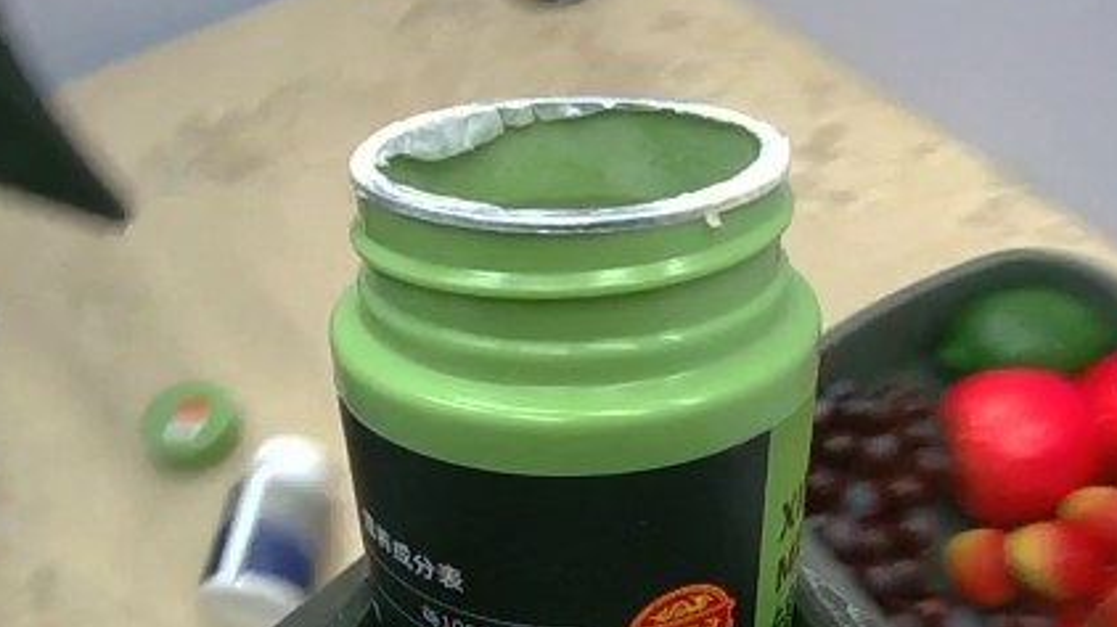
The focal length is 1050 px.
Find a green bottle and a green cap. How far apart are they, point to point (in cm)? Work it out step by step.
Green bottle: pixel (575, 329), depth ≈ 8.9 cm
Green cap: pixel (189, 424), depth ≈ 55.9 cm
Offset across the image ≈ 22.0 cm
Depth offset = 55.9 - 8.9 = 47.0 cm
Straight-line distance = sqrt(offset across the image^2 + depth offset^2) = sqrt(22.0^2 + 47.0^2) = 51.9 cm
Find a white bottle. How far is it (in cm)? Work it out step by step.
Position in the image: (266, 554)
Opposite edges: (222, 521), (320, 554)
Apparent size = sqrt((320 - 222)^2 + (554 - 521)^2) = 103 px
Real size ≈ 4.7 cm
Depth = focal length * real size / apparent size = 1050 * 4.7 / 103 = 47.9 cm
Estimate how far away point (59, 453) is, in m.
0.57
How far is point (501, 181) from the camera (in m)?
0.11
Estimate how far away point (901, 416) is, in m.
0.52
